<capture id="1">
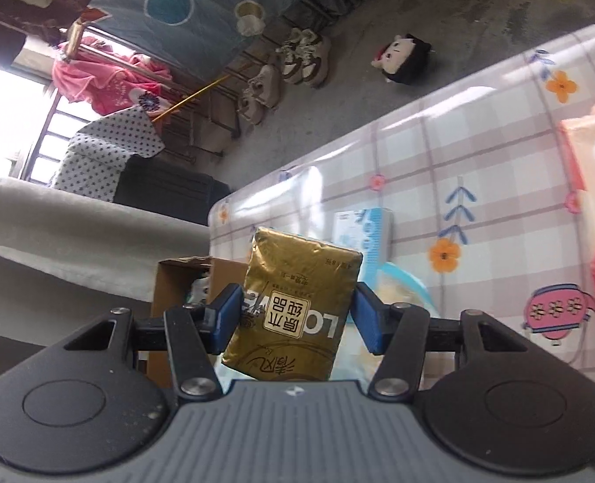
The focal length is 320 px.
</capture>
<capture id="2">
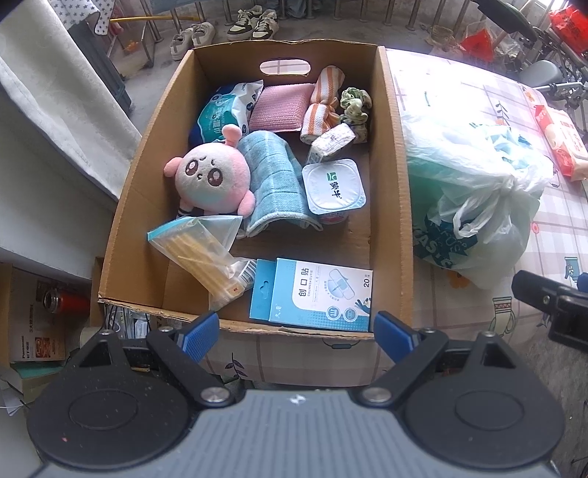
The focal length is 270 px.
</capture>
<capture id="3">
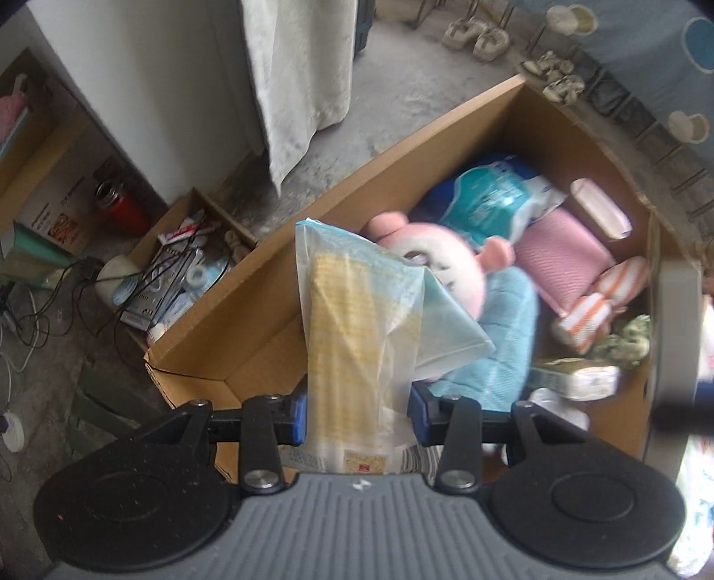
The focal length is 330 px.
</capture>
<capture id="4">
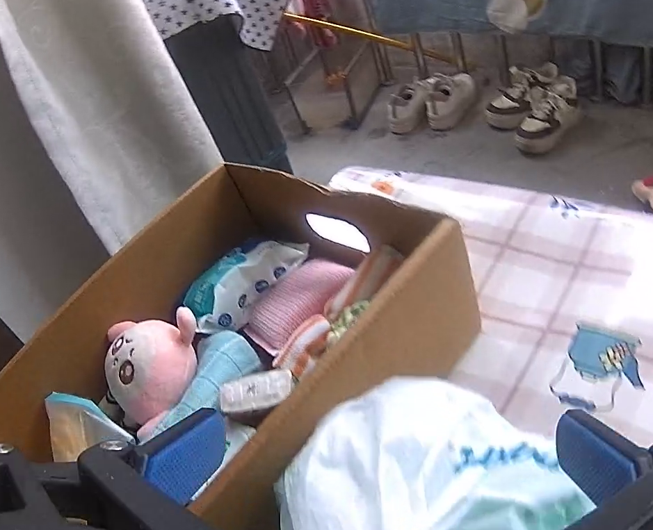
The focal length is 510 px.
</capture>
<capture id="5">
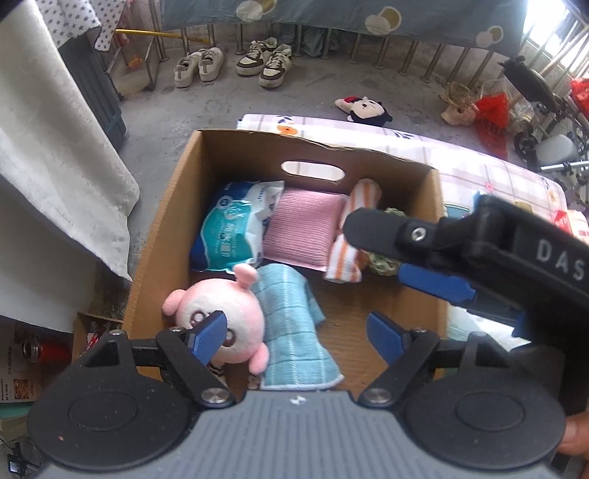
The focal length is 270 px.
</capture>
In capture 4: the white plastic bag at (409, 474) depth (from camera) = 0.224 m.
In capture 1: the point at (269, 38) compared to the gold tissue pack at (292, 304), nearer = The gold tissue pack at (292, 304).
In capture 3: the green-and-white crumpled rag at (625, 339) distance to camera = 0.222 m.
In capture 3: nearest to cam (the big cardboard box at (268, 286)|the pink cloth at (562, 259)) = The big cardboard box.
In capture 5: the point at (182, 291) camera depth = 0.273 m.
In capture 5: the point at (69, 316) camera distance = 0.537 m.
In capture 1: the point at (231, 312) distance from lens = 0.115 m.
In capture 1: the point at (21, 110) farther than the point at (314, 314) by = 1.298 m.
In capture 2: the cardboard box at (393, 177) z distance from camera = 0.242 m.
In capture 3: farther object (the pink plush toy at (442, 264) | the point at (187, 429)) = The pink plush toy at (442, 264).
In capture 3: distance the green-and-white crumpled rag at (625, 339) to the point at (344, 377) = 0.256 m.
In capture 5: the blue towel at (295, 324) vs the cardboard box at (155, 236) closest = The cardboard box.
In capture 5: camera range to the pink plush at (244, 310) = 0.260 m.
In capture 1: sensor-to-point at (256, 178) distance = 1.502 m.
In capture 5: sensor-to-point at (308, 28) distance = 0.998 m.
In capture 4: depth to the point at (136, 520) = 0.066 m.
